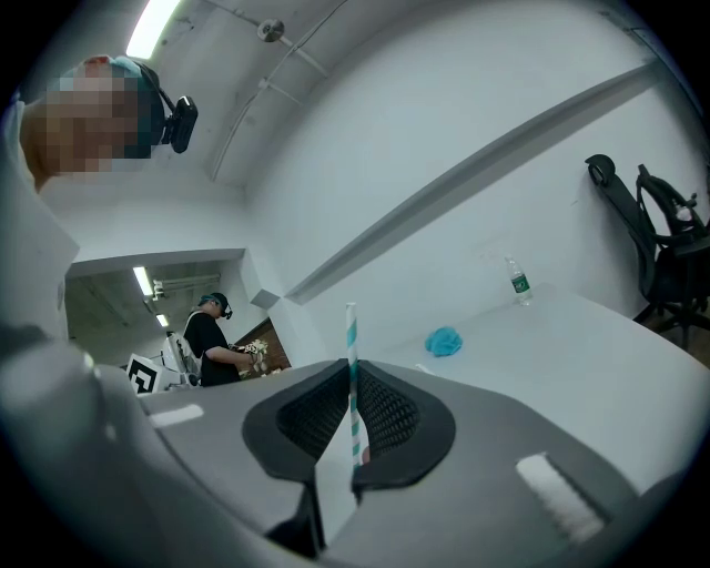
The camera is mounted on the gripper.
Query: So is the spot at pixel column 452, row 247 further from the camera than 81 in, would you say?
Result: No
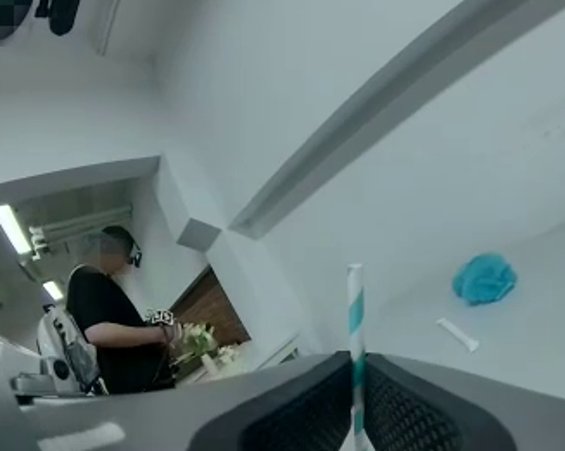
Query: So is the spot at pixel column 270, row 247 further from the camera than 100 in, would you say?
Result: No
